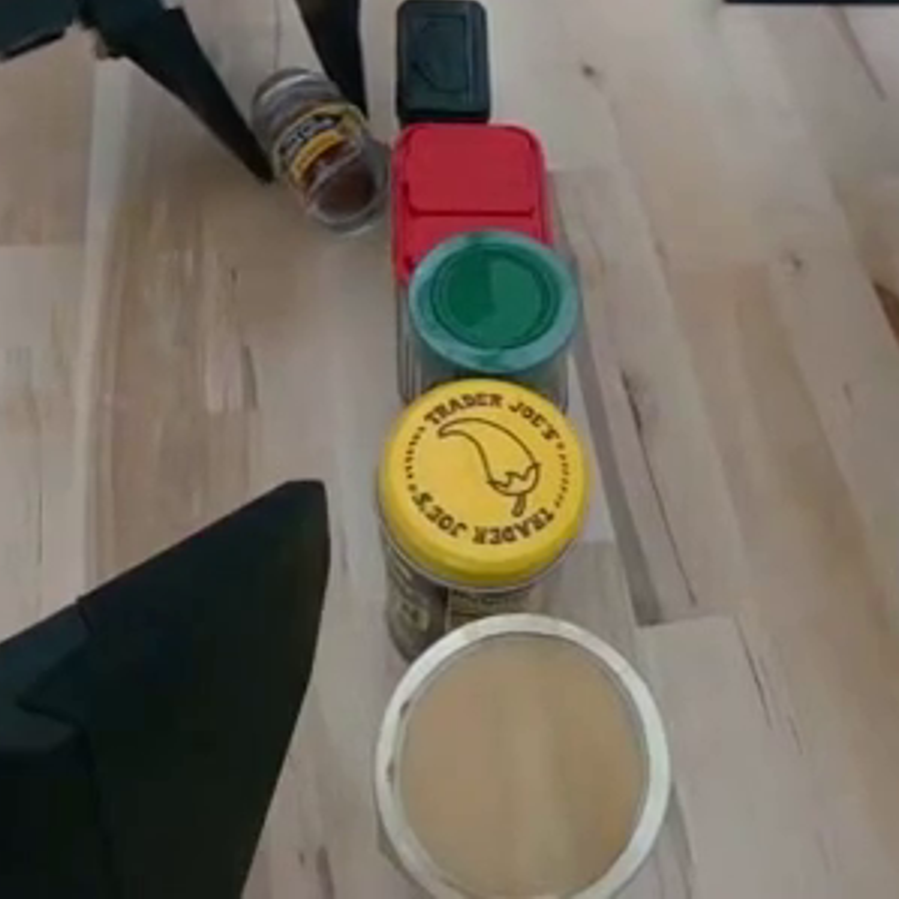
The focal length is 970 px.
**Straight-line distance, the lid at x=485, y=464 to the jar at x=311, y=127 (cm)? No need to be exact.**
roughly 19 centimetres

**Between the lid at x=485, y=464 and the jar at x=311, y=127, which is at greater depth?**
the jar

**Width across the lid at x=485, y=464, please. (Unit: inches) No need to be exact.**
roughly 2 inches

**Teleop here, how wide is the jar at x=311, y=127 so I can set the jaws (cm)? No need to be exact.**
roughly 4 centimetres

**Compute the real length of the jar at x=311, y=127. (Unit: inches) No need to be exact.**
roughly 3 inches

